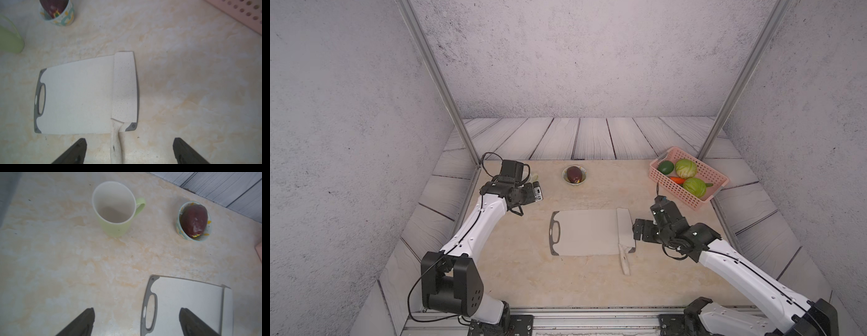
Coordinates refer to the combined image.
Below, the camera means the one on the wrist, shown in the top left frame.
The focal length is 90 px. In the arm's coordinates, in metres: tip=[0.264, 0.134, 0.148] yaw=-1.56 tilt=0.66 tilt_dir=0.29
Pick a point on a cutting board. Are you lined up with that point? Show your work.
Cutting board: pixel (77, 99)
Spot straight below the gripper: (141, 115)
Gap right in the image ≈ -0.184 m
Gap up in the image ≈ 0.036 m
Image right, in the arm's axes = (cos(yaw), sin(yaw)) = (cos(-1.56), sin(-1.56)) = (0.011, -1.000)
Image up, in the arm's axes = (-sin(yaw), cos(yaw)) = (1.000, 0.011)
Move = gap right × image right + gap up × image up = -0.184 × (0.011, -1.000) + 0.036 × (1.000, 0.011) = (0.034, 0.184) m
Goal = tip + move = (0.264, 0.134) + (0.034, 0.184) = (0.298, 0.318) m
Distance to move = √(0.034² + 0.184²) = 0.187 m
Lined up (within 0.02 m)? 0.187 ≥ 0.02, so no
